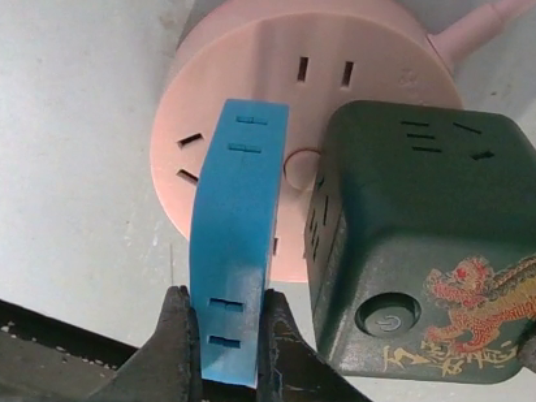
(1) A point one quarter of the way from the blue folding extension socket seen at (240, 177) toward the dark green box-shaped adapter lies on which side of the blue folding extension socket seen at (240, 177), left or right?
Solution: Right
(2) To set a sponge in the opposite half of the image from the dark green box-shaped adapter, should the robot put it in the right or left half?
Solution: Left
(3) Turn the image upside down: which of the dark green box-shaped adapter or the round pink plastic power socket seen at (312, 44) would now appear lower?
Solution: The round pink plastic power socket
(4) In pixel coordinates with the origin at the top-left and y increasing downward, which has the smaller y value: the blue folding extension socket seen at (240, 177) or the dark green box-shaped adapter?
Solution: The blue folding extension socket
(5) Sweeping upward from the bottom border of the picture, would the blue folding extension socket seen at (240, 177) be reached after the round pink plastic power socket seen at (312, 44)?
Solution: No
